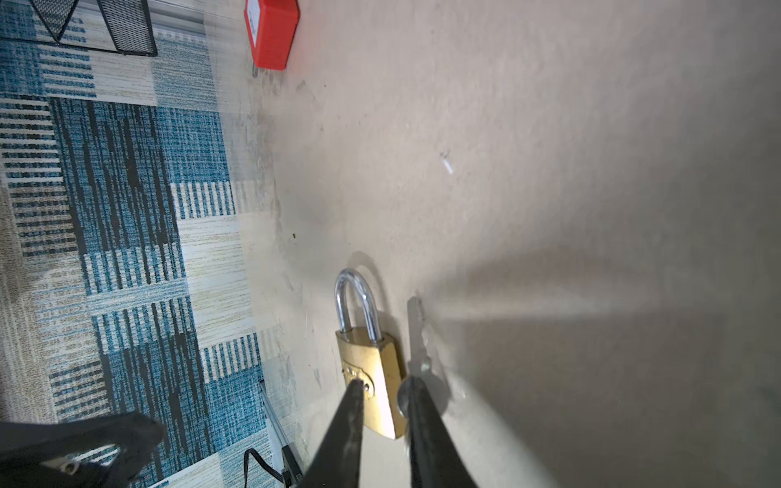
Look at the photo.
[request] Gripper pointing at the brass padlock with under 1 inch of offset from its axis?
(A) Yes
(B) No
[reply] A
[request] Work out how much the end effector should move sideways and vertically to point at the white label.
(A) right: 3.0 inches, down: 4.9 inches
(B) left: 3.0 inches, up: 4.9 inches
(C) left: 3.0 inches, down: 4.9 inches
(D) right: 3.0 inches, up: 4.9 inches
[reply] B
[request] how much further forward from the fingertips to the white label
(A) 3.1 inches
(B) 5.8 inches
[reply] B
